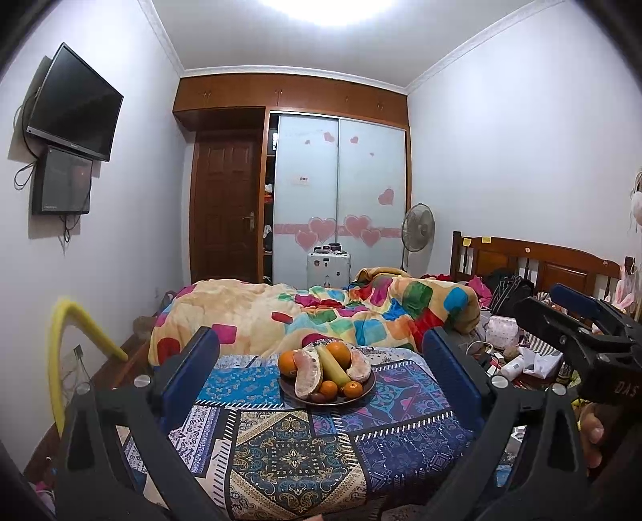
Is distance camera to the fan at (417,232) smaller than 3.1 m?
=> yep
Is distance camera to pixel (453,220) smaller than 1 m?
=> nope
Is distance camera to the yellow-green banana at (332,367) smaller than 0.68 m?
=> yep
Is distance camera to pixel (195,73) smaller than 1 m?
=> nope
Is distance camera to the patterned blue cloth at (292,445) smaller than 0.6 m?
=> yep
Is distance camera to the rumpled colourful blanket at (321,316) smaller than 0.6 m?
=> nope
